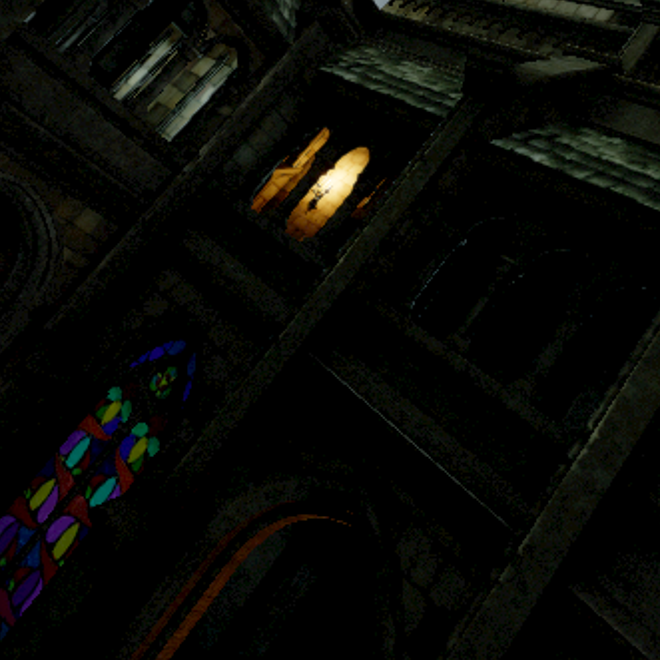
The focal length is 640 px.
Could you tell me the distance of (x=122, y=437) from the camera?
897 cm

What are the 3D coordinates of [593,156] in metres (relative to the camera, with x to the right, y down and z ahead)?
(3.21, -2.10, 7.16)

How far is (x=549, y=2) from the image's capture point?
13413 millimetres

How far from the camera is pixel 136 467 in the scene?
14.6 m

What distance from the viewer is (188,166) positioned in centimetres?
934

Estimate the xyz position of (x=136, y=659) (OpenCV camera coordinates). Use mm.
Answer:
(-1842, 3198, 7551)

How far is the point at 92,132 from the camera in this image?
8.58 meters

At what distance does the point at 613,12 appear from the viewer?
1233cm

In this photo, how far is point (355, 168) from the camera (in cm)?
1479

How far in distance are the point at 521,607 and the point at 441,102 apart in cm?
606

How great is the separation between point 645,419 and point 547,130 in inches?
172

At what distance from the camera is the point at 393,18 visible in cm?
1120

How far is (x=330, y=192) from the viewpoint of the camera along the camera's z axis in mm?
14829

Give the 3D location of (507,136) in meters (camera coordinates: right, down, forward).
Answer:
(2.27, -2.47, 7.65)
